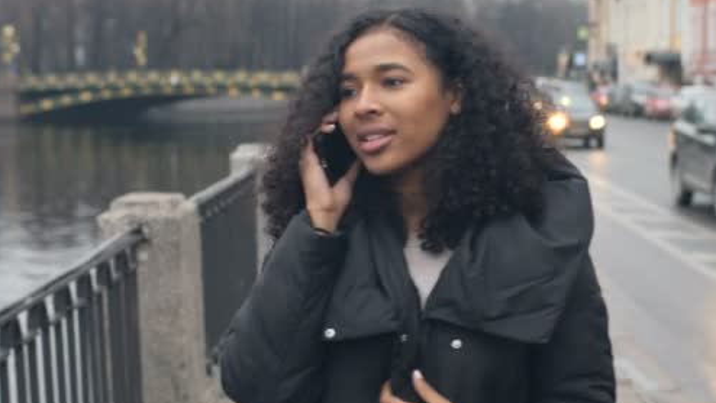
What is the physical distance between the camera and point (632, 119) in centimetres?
5738

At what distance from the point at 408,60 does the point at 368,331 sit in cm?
49

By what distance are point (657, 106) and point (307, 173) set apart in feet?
174

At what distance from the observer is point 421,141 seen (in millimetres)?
2310

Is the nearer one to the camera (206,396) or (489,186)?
(489,186)

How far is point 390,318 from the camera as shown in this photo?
7.15 ft

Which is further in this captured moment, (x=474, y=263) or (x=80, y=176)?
(x=80, y=176)

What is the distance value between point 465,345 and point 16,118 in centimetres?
7685

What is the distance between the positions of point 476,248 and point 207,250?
4226 millimetres

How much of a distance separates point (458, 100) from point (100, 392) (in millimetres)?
2304

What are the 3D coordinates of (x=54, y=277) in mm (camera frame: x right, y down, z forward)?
(-838, 210, 3600)

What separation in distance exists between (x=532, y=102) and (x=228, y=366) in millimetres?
753

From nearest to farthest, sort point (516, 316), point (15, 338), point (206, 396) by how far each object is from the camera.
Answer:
point (516, 316)
point (15, 338)
point (206, 396)

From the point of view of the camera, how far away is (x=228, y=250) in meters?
7.23

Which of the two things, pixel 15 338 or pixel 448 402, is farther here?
pixel 15 338

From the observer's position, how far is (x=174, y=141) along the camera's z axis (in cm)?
4944

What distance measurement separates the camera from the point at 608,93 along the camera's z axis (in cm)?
6595

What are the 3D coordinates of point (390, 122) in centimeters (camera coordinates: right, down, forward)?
(6, -14, 228)

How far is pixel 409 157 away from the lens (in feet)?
7.55

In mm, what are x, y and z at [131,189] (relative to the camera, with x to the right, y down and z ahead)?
(-5002, -272, 28743)

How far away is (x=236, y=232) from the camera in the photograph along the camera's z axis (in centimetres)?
765

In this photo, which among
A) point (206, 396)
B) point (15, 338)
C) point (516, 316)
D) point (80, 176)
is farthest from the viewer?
point (80, 176)

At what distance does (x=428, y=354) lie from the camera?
2201 mm
